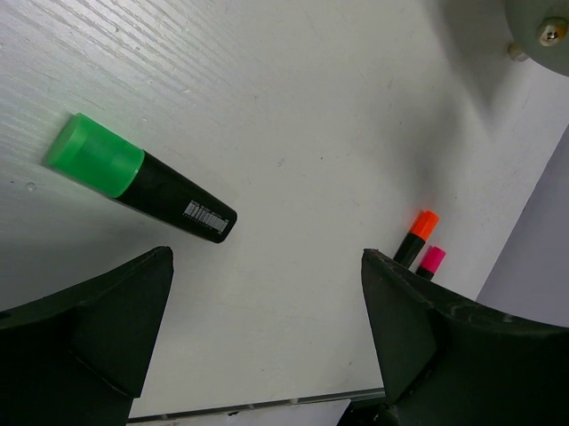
How far do the fingertips need to slide left or right to match up with the green highlighter (inches)? Answer in a sentence.
The side-to-side move that centers the gripper on the green highlighter is 2.4 inches to the left.
The green highlighter — how far ahead of the fingertips along the approach axis (inches)? Answer in a sentence.
Along the gripper's pointing direction, the green highlighter lies ahead of the fingertips by 1.4 inches.
